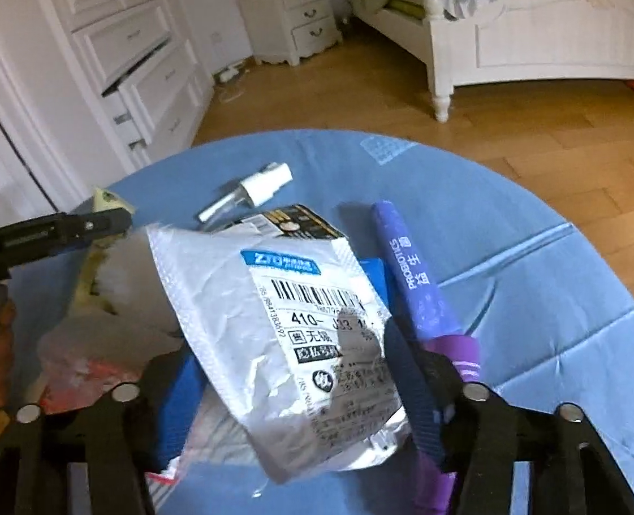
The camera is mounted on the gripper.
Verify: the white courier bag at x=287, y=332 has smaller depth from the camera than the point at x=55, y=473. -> nope
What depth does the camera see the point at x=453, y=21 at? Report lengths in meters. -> The point at x=453, y=21 sits about 0.985 meters away.
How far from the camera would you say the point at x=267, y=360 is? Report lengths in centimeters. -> Looks like 10.1 centimeters.
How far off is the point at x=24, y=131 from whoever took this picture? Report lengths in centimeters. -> It's about 51.8 centimeters away.
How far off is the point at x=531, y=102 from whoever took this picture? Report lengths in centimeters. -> Somewhere near 130.3 centimeters.
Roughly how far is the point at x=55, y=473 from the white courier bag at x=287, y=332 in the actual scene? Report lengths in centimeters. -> My estimate is 8.0 centimeters.
